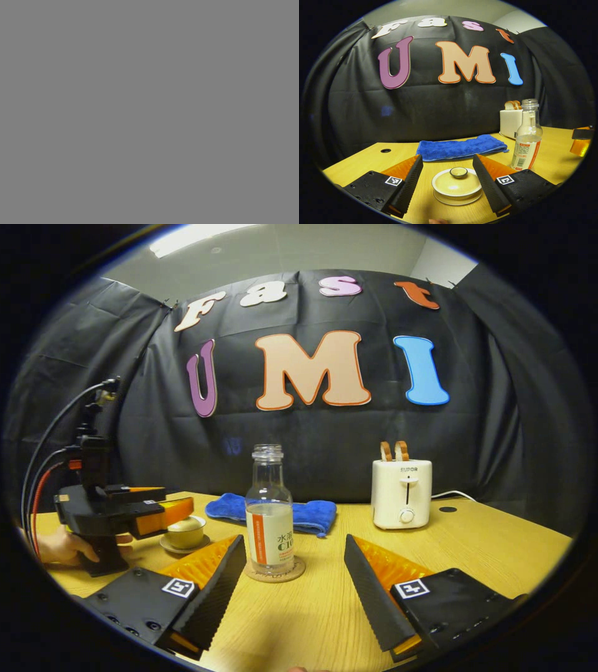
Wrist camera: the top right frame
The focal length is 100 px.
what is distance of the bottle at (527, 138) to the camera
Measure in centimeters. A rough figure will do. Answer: approximately 14 cm
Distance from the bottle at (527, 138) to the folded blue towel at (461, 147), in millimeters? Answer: approximately 227 mm
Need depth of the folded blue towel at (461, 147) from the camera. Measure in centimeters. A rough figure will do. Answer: approximately 32 cm
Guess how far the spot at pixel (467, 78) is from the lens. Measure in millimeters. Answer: approximately 483 mm
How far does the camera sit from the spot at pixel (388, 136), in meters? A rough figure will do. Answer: approximately 0.49 m
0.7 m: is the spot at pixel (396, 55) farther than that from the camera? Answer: no
